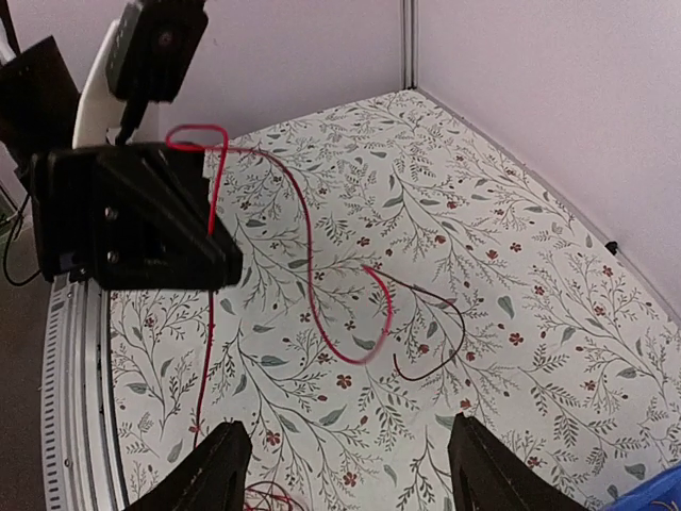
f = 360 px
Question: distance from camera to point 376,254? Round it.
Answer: ~0.48 meters

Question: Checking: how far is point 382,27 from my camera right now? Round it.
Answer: ~0.72 meters

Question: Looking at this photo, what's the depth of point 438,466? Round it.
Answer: ~0.30 meters

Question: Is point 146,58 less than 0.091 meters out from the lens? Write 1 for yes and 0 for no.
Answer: 0

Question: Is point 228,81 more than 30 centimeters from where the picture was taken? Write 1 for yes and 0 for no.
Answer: 1

